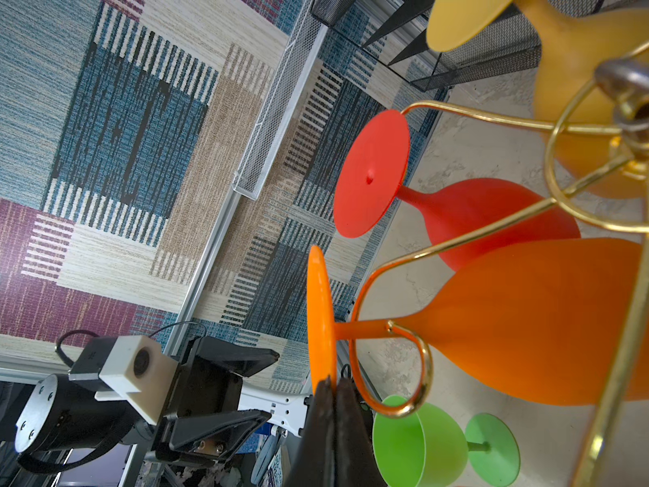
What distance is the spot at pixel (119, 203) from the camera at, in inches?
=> Around 23.8 in.
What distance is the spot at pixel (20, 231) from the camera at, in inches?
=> Around 22.3 in.
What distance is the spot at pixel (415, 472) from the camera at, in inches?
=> Around 12.5 in.
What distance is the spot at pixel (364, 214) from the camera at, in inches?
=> Around 6.4 in.
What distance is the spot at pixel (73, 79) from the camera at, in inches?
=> Around 20.7 in.
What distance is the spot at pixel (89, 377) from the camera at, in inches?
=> Around 7.9 in.
